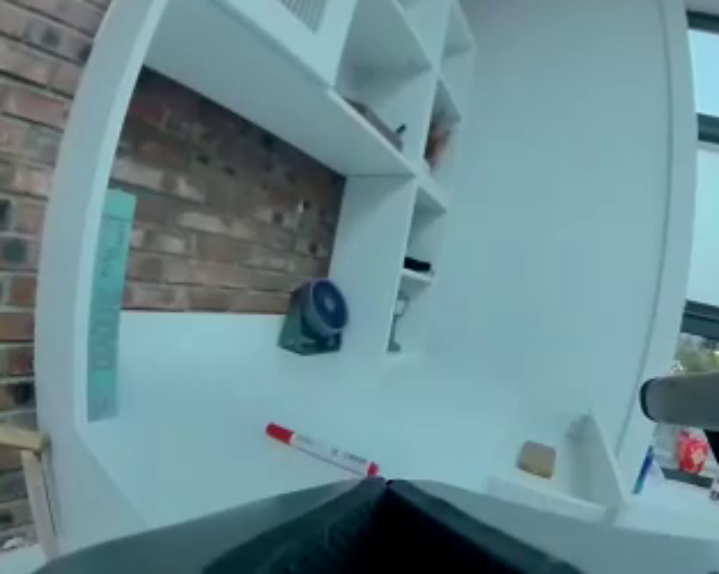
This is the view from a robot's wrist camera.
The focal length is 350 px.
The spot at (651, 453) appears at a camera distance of 922 millimetres.
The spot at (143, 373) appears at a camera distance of 493 millimetres.
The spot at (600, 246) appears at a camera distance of 990 millimetres.
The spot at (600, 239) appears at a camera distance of 990 millimetres.
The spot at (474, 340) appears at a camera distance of 1107 millimetres.
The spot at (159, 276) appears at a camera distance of 669 millimetres.
